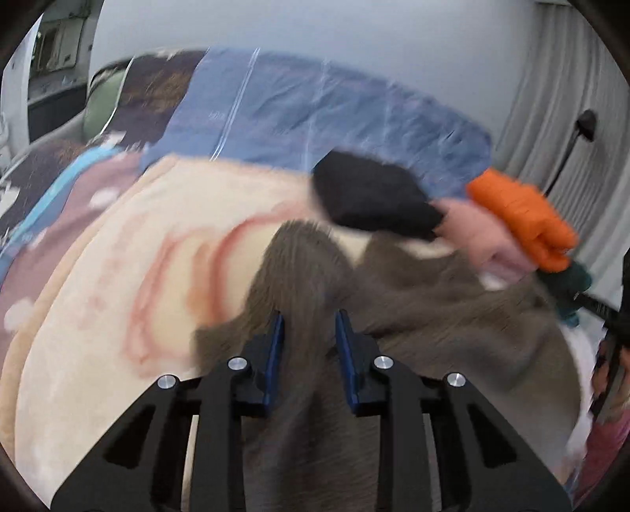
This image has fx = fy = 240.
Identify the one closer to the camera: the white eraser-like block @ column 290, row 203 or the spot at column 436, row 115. Not found.
Point to a blue quilt, then give the depth in cm. column 315, row 110, 83.9 centimetres
